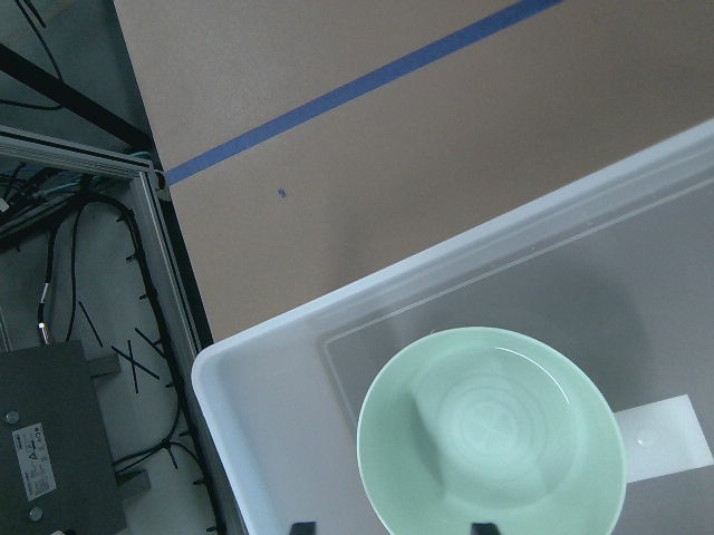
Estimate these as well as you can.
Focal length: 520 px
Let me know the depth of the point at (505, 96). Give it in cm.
~27.4 centimetres

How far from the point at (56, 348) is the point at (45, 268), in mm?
~281 millimetres

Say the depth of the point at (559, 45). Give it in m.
~0.264 metres

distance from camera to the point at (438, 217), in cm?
~28.9 centimetres

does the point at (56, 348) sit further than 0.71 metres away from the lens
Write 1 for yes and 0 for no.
1

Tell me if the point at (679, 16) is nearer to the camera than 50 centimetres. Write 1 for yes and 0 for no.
1

